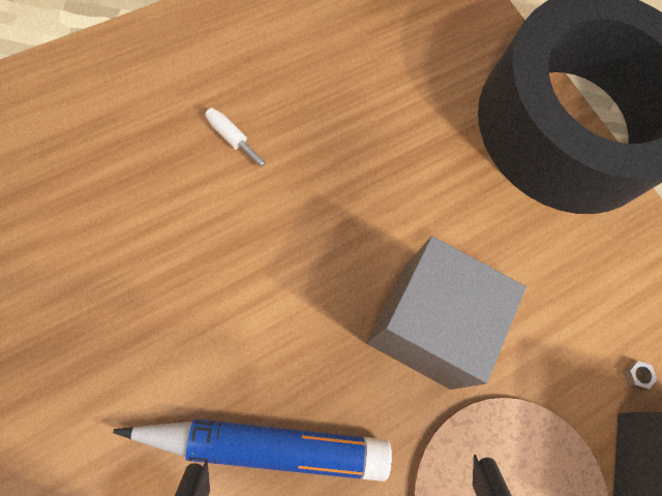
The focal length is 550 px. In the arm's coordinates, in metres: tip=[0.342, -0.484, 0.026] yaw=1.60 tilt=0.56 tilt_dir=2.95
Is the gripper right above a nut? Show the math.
Nut: pixel (647, 374)
Spot straight below the gripper: (315, 455)
Offset right in the picture ≈ 0.176 m
Offset up in the picture ≈ 0.033 m
Picture right, in the arm's axes = (cos(yaw), sin(yaw)) = (cos(1.60), sin(1.60)) = (-0.029, 1.000)
Picture up, in the arm's axes = (-sin(yaw), cos(yaw)) = (-1.000, -0.029)
Move = offset right × picture right + offset up × picture up = 0.176 × (-0.029, 1.000) + 0.033 × (-1.000, -0.029) = (-0.038, 0.175) m
New position = tip + move = (0.342, -0.484) + (-0.038, 0.175) = (0.304, -0.309) m
Distance to move = √((-0.038)² + 0.175²) = 0.179 m
Lined up (within 0.02 m)? 0.179 ≥ 0.02, so no
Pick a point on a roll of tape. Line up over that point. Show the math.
Roll of tape: pixel (550, 135)
Spot straight below the gripper: (315, 455)
Offset right in the picture ≈ 0.116 m
Offset up in the picture ≈ 0.147 m
Picture right, in the arm's axes = (cos(yaw), sin(yaw)) = (cos(1.60), sin(1.60)) = (-0.029, 1.000)
Picture up, in the arm's axes = (-sin(yaw), cos(yaw)) = (-1.000, -0.029)
Move = offset right × picture right + offset up × picture up = 0.116 × (-0.029, 1.000) + 0.147 × (-1.000, -0.029) = (-0.150, 0.112) m
New position = tip + move = (0.342, -0.484) + (-0.150, 0.112) = (0.192, -0.372) m
Distance to move = √((-0.150)² + 0.112²) = 0.187 m
Already lined up (within 0.02 m)? 0.187 ≥ 0.02, so no
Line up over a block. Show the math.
Block: pixel (448, 316)
Spot straight below the gripper: (315, 455)
Offset right in the picture ≈ 0.056 m
Offset up in the picture ≈ 0.056 m
Picture right, in the arm's axes = (cos(yaw), sin(yaw)) = (cos(1.60), sin(1.60)) = (-0.029, 1.000)
Picture up, in the arm's axes = (-sin(yaw), cos(yaw)) = (-1.000, -0.029)
Move = offset right × picture right + offset up × picture up = 0.056 × (-0.029, 1.000) + 0.056 × (-1.000, -0.029) = (-0.058, 0.054) m
New position = tip + move = (0.342, -0.484) + (-0.058, 0.054) = (0.284, -0.430) m
Distance to move = √((-0.058)² + 0.054²) = 0.079 m
Already lined up (within 0.02 m)? 0.079 ≥ 0.02, so no
